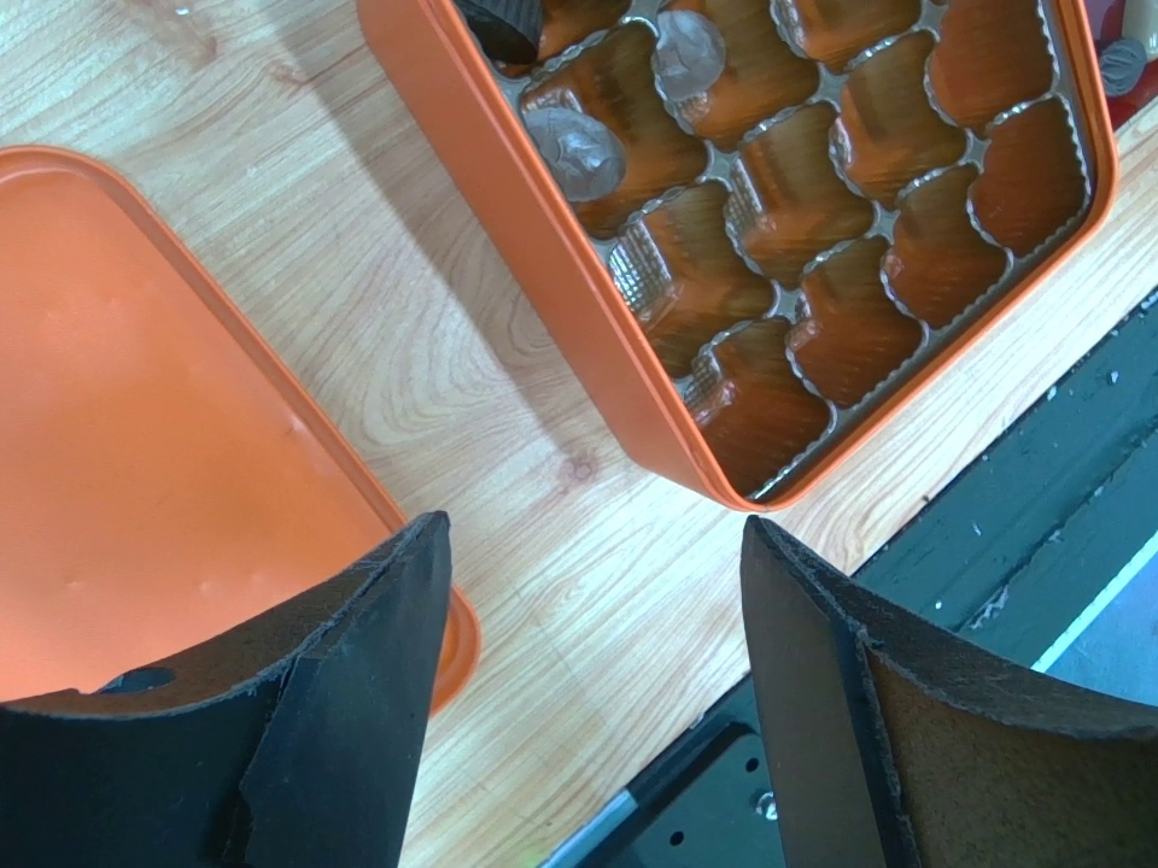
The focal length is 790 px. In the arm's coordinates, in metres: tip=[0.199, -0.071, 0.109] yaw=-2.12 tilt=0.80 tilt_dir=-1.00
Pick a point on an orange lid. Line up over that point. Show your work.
Orange lid: pixel (52, 417)
Where the gripper would land: (459, 449)
Offset right in the picture ≈ -0.105 m
Offset up in the picture ≈ 0.017 m
Picture right, in the arm's axes = (cos(yaw), sin(yaw)) = (cos(-2.12), sin(-2.12)) = (-0.522, -0.853)
Picture up, in the arm's axes = (-sin(yaw), cos(yaw)) = (0.853, -0.522)
Move = offset right · picture right + offset up · picture up = -0.105 · (-0.522, -0.853) + 0.017 · (0.853, -0.522) = (0.069, 0.081) m
Goal = tip + move = (0.199, -0.071) + (0.069, 0.081) = (0.268, 0.010) m
Length of the move = √(0.069² + 0.081²) = 0.106 m
Lined up to begin with (within 0.02 m)? 0.106 ≥ 0.02, so no
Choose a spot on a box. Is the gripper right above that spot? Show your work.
Box: pixel (543, 236)
Where the gripper would land: (459, 449)
Offset right in the picture ≈ 0.011 m
Offset up in the picture ≈ 0.062 m
Picture right, in the arm's axes = (cos(yaw), sin(yaw)) = (cos(-2.12), sin(-2.12)) = (-0.522, -0.853)
Picture up, in the arm's axes = (-sin(yaw), cos(yaw)) = (0.853, -0.522)
Move = offset right · picture right + offset up · picture up = 0.011 · (-0.522, -0.853) + 0.062 · (0.853, -0.522) = (0.047, -0.042) m
Goal = tip + move = (0.199, -0.071) + (0.047, -0.042) = (0.246, -0.113) m
Length of the move = √(0.047² + (-0.042)²) = 0.063 m
Lined up (within 0.02 m)? 0.063 ≥ 0.02, so no
